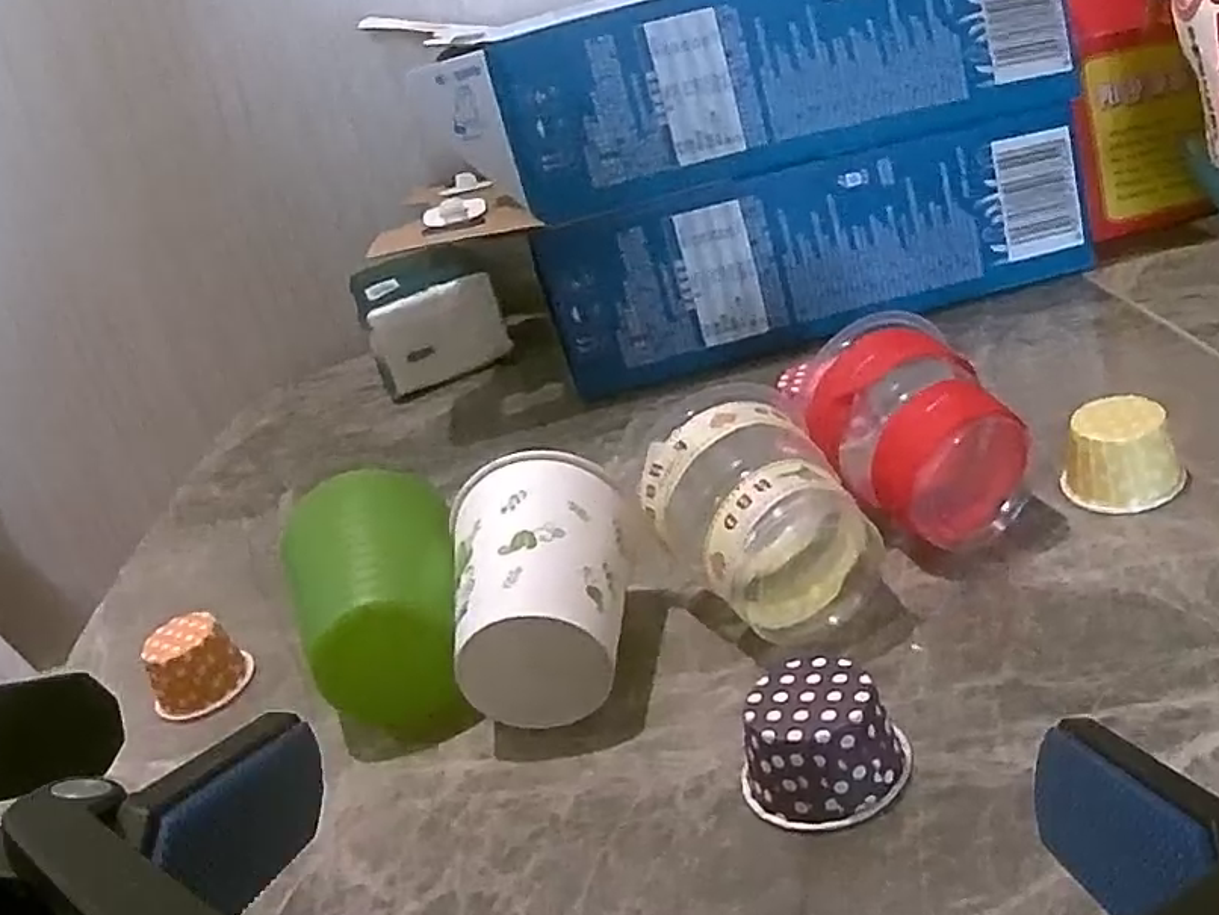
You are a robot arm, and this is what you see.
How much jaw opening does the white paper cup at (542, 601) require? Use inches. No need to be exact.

2 in or so.

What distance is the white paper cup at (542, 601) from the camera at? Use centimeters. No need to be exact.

It's about 34 cm away.

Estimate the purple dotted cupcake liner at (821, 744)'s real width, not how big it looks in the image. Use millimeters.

About 47 mm across.

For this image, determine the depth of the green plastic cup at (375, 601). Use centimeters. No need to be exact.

37 cm, roughly.

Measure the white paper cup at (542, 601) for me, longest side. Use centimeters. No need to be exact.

About 10 cm, I think.

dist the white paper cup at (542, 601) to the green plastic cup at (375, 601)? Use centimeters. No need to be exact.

It's about 6 cm.

